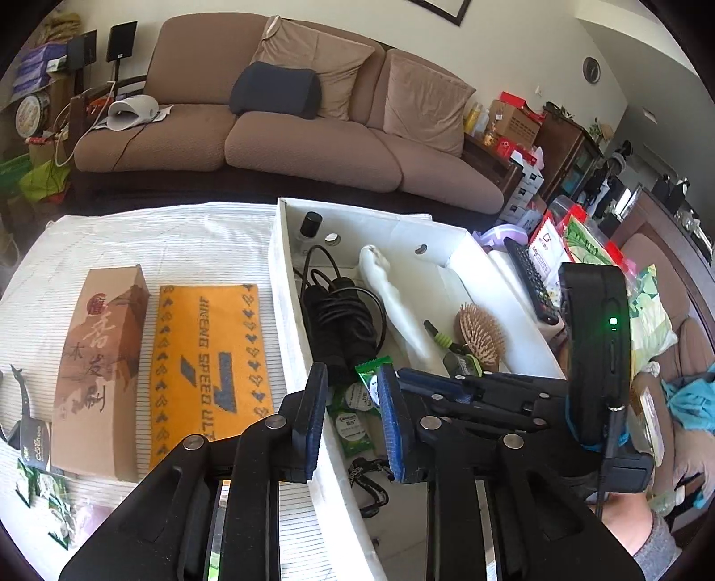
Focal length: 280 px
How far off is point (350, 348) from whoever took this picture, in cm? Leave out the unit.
25.5
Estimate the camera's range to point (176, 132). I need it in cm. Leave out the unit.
63.4
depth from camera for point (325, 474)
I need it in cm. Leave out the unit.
14.4
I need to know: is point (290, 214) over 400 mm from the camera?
no
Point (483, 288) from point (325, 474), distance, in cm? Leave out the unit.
36.1
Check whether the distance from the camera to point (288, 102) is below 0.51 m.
no
